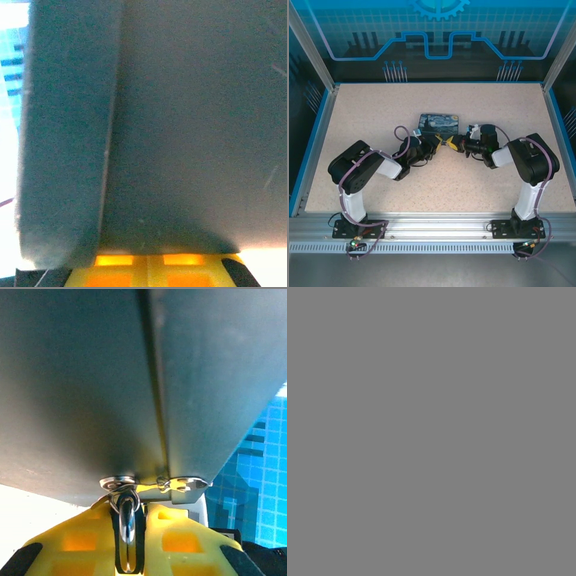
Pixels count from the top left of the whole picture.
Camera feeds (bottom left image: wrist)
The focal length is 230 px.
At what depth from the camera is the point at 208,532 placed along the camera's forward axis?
2.72 inches

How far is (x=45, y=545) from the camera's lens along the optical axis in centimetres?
6.0

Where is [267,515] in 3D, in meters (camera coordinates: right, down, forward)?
(0.324, 0.218, 0.631)

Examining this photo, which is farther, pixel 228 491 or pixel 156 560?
pixel 228 491

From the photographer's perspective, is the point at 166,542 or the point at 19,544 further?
the point at 19,544

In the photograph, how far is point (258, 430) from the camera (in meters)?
0.70

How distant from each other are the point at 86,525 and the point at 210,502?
25.42 inches

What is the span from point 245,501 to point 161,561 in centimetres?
67.2

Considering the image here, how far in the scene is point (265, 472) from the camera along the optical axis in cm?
66.6

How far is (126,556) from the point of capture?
71 millimetres

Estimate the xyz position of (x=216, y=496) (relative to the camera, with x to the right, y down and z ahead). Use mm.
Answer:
(204, 178, 664)

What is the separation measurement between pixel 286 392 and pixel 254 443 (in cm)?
17.9

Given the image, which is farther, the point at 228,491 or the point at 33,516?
the point at 228,491

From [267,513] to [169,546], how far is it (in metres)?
0.67

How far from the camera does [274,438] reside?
0.69m

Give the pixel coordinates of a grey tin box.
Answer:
(86, 378)

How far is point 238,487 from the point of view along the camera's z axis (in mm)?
663

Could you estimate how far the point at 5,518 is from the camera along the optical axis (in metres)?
0.13
